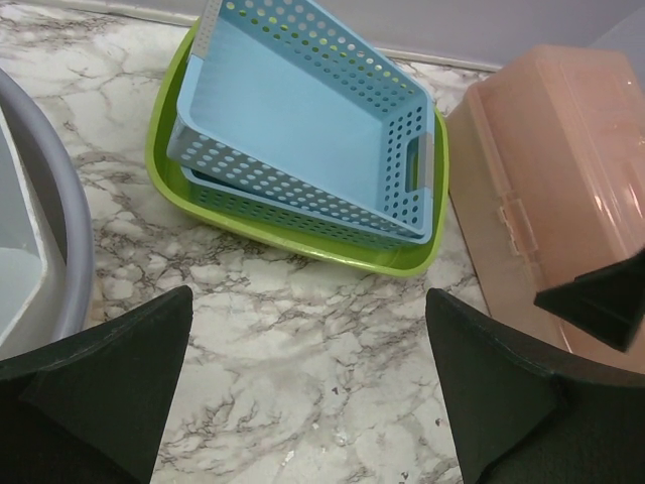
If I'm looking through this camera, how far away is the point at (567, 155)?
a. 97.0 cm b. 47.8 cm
b
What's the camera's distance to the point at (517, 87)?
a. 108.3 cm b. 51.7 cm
b
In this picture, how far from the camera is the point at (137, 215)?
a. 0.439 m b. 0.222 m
a
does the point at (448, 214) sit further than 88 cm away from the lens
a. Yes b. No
b
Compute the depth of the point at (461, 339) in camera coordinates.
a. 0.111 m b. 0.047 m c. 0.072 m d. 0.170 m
a
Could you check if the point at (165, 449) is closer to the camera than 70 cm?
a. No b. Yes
b
